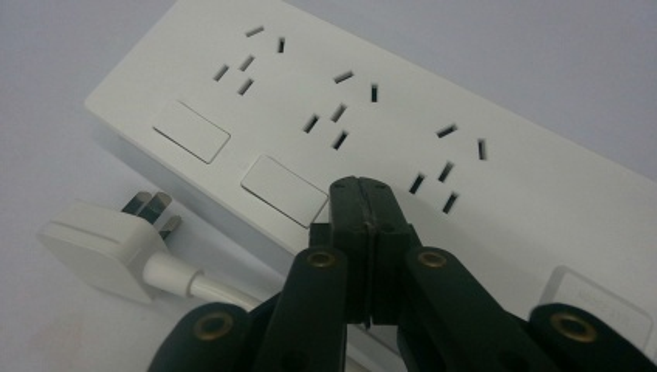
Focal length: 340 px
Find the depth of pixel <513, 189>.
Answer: 111 mm or so.
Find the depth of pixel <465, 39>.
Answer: 162 mm or so.
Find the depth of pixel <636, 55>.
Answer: 152 mm or so.
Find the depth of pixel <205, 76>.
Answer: 136 mm or so.
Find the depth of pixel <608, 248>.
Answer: 103 mm or so.
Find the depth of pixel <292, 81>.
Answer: 132 mm or so.
